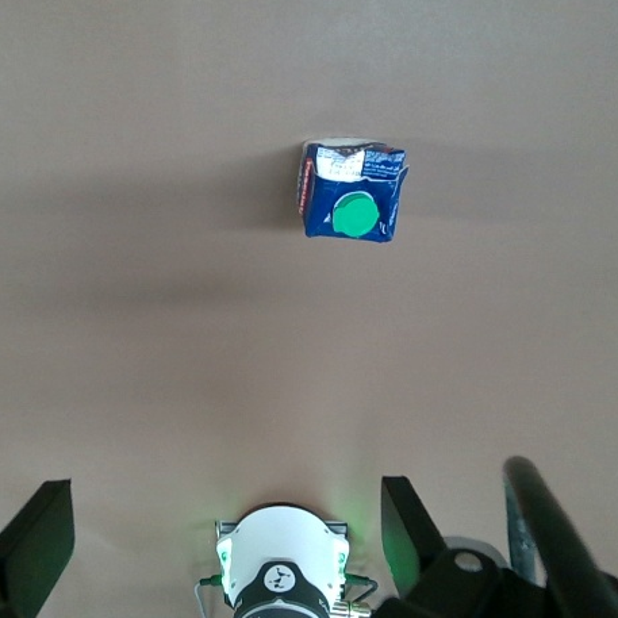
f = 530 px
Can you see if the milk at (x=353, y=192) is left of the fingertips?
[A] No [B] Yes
A
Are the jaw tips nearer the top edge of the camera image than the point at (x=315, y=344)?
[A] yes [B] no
B
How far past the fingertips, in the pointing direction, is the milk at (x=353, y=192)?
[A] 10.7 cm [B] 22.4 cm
B
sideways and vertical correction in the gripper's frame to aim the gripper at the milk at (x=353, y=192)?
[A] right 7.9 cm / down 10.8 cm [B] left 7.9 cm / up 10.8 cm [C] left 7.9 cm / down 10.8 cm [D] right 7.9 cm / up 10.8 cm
D
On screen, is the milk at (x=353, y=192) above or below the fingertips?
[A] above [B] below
A
